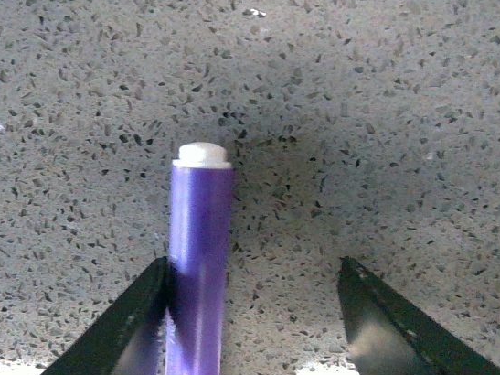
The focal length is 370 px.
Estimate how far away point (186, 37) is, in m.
0.097
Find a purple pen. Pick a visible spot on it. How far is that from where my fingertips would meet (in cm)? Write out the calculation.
Where the fingertips would meet: pixel (248, 272), depth ≈ 10.2 cm
Purple pen: pixel (201, 192), depth ≈ 8.7 cm
Forward = object depth − fingertip depth = 8.7 − 10.2 = -1.5 cm
Right of the fingertips ≈ -1.2 cm
Down from the fingertips ≈ -2.2 cm
Total distance = √(forward² + right² + down²) = √((-1.5)² + (-1.2)² + (-2.2)²) = 2.9 cm
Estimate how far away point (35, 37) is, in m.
0.100
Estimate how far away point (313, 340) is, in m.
0.105
